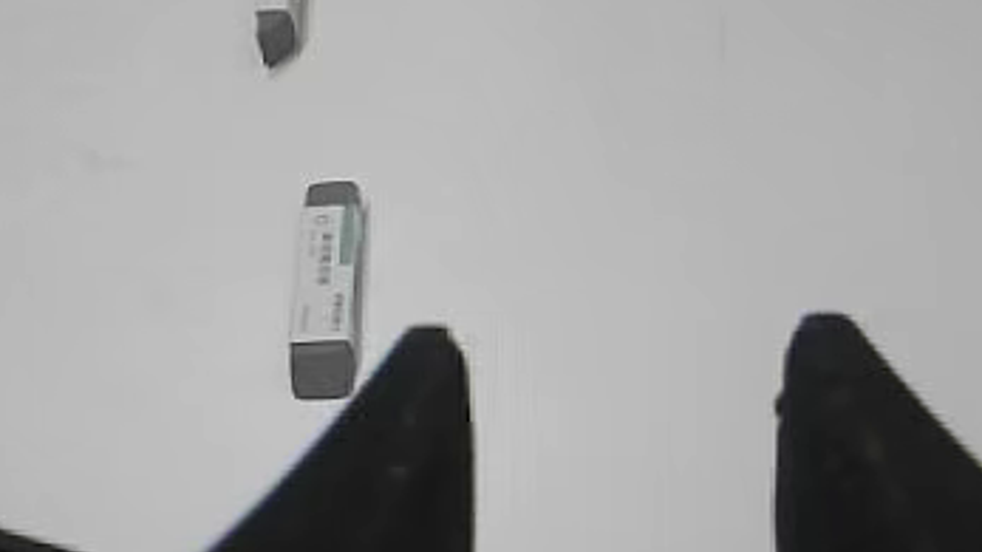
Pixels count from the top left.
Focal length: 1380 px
the eraser at x=324, y=290 width across (centimetres)	1.8
